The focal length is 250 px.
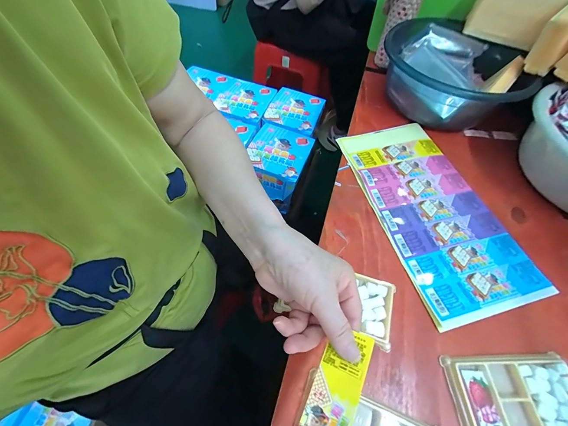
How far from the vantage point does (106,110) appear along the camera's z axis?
0.182 meters

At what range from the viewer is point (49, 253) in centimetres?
17.0

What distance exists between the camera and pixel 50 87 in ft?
0.470

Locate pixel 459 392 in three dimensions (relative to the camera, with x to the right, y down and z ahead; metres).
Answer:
(0.183, 0.187, 0.261)

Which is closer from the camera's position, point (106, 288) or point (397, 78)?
point (106, 288)

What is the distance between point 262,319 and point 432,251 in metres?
0.369

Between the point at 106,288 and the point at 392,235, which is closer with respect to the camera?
the point at 106,288

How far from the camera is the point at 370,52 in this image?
61.6 cm

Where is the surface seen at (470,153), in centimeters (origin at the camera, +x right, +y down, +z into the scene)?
(33.8, -10.8, 45.4)

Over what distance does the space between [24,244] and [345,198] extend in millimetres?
351

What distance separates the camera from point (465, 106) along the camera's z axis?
1.350 ft

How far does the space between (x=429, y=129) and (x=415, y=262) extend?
0.272m

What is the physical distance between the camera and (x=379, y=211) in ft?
1.242

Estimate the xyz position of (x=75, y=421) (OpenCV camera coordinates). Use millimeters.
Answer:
(-446, 446, 536)

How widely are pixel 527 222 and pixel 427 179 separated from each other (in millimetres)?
161

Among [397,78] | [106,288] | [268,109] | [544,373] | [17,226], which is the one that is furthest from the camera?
[268,109]

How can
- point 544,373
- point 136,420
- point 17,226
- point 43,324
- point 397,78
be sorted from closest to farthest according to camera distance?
point 17,226 → point 43,324 → point 544,373 → point 136,420 → point 397,78

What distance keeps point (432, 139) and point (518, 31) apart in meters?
0.274

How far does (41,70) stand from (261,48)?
1.097m

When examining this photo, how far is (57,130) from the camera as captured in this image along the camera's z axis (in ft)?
0.501

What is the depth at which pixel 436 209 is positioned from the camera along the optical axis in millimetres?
385

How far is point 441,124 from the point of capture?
48.4cm

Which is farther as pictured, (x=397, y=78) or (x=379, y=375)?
(x=397, y=78)
